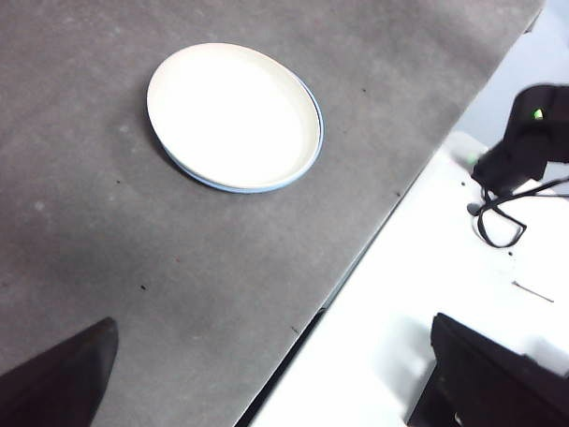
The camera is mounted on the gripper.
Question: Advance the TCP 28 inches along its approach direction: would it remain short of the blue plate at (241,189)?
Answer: Nope

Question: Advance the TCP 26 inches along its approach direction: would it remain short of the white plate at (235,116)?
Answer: Nope

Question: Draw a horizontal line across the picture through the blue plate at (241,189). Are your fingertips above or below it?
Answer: Below

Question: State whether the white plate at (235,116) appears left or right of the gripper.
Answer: left

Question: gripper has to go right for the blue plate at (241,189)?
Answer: Nope

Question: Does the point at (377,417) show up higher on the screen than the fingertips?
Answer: Nope

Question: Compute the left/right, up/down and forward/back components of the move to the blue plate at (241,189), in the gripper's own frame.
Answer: Left 1.6 inches, down 2.3 inches, forward 13.9 inches

